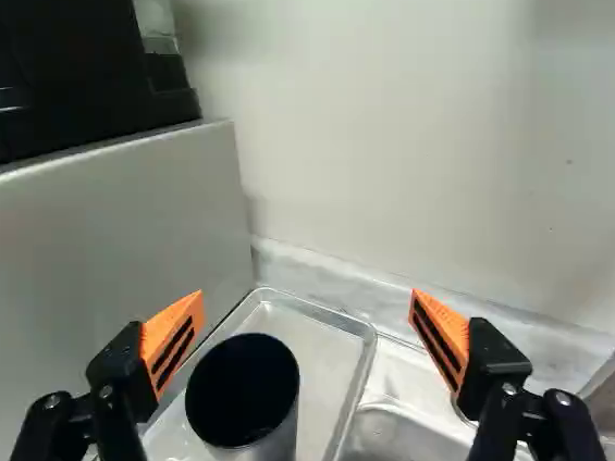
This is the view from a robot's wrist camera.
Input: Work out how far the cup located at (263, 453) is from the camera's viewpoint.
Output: 0.18 m
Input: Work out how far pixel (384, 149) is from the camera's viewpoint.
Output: 0.34 m
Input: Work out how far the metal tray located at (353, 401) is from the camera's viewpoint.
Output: 0.32 m
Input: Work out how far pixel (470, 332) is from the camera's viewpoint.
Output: 0.12 m
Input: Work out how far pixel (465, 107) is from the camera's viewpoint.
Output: 0.29 m
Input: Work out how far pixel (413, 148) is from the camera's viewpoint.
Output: 0.33 m
